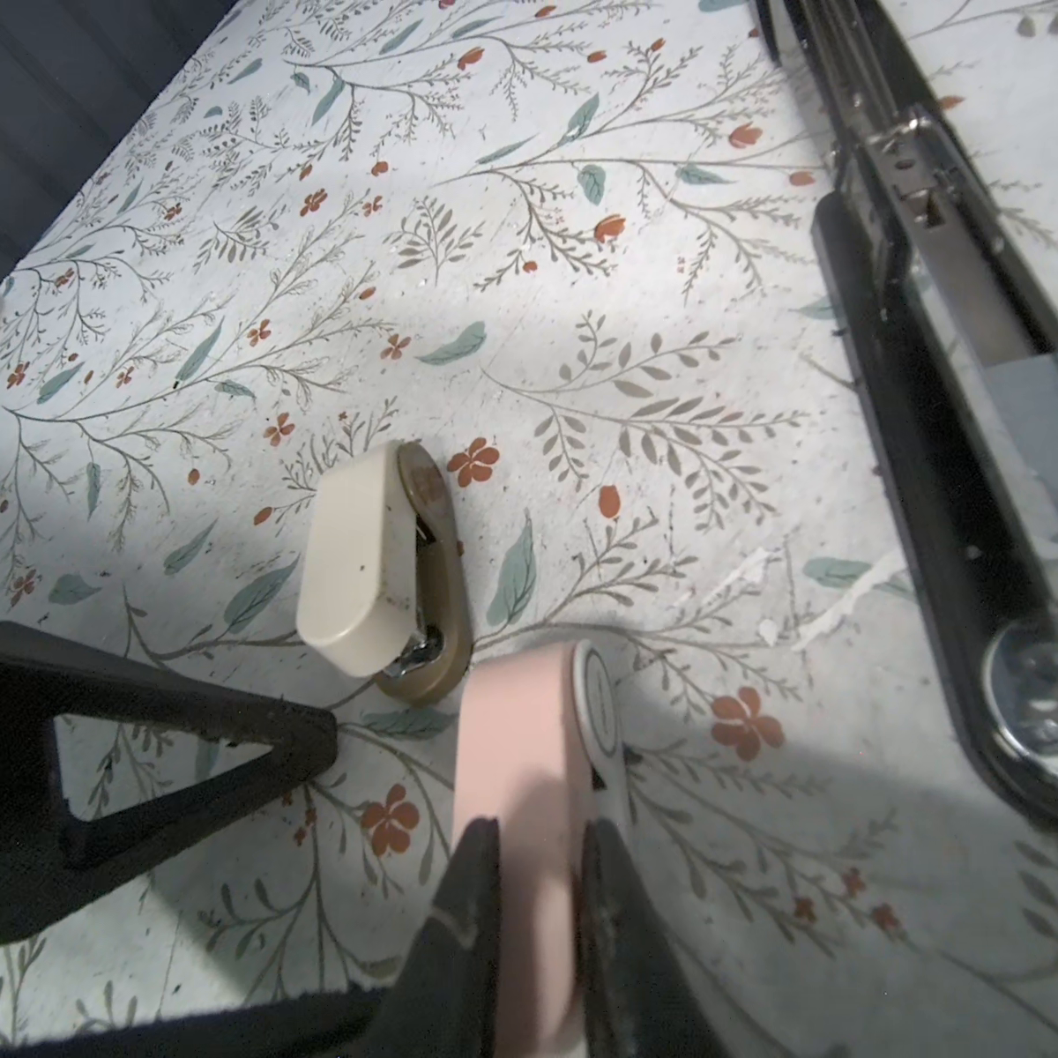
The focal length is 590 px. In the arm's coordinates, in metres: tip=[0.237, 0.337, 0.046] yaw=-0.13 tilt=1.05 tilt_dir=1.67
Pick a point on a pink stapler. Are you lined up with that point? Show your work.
Pink stapler: at (520, 733)
Where the gripper would land if lowered straight down: (541, 854)
Error right in the image ~ -0.004 m
Error up in the image ~ 0.019 m
Image right, in the arm's axes = (cos(yaw), sin(yaw)) = (cos(-0.13), sin(-0.13)) = (0.992, -0.130)
Image up, in the arm's axes = (-sin(yaw), cos(yaw)) = (0.130, 0.992)
Move = error right * image right + error up * image up = -0.004 * (0.992, -0.130) + 0.019 * (0.130, 0.992) = (-0.001, 0.019) m
New position = tip + move = (0.237, 0.337) + (-0.001, 0.019) = (0.236, 0.356) m
Distance to move = sqrt((-0.001)**2 + 0.019**2) = 0.019 m
Lined up (within 0.02 m)? 0.019 < 0.02, so yes
